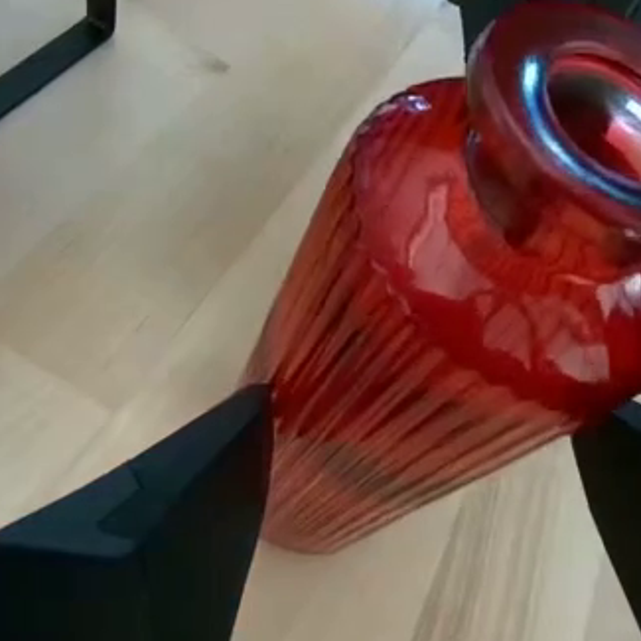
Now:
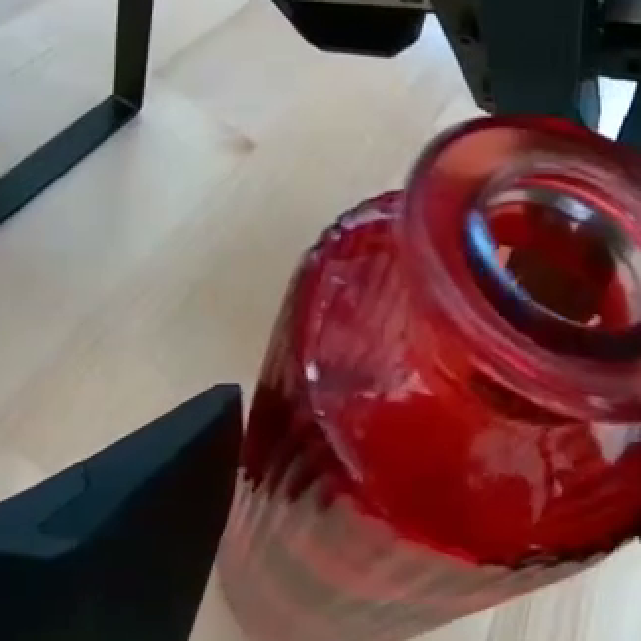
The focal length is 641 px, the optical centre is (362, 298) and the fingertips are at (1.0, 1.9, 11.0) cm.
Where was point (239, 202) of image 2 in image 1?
[212, 119]
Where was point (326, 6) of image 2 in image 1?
out of view
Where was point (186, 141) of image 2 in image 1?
[159, 63]
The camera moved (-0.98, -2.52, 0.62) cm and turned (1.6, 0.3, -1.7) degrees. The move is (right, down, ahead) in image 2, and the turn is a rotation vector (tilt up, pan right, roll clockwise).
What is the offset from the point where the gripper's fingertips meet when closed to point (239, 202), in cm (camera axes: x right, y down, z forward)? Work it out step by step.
Same point in image 1: (212, 119)
Lens distortion: small
Without the rotation = (212, 119) rotated by (-1.6, -0.3, 1.7) degrees = (215, 134)
Shift in y = 134 - 202 = -68 px
Pixels from centre = 134 - 298 = -164 px
Depth = (focal length * move down - pixels from centre * move ahead) / shift = (641 * (-2.52) - (-164) * 0.62) / (-68) = (-1615.32 - (-101.68)) / (-68) = -1513.64 / (-68) = 22.3 cm
Right of the camera = (x - centre x) * depth / focal length = (239 - 362) * 22.3 / 641 = -4.3 cm
Down from the camera = (y - centre y) * depth / focal length = (202 - 298) * 22.3 / 641 = -3.3 cm
Offset = (right, down, depth) - fingertips = (-4.3, -3.3, 22.3) - (1.0, 1.9, 11.0) = (-5.3, -5.2, 11.3) cm
Between the fingers? no
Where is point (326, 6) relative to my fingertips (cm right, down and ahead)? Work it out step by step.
Same point in image 1: out of view, so can't triangulate
Estimated depth ~ 16.9 cm
Right of the camera = (x - centre x) * depth / focal length = (326 - 362) * 16.9 / 641 = -0.9 cm
Down from the camera = (y - centre y) * depth / focal length = (6 - 298) * 16.9 / 641 = -7.7 cm
Offset = (right, down, depth) - fingertips = (-0.9, -7.7, 16.9) - (1.0, 1.9, 11.0) = (-1.9, -9.6, 5.9) cm
Between the fingers? no
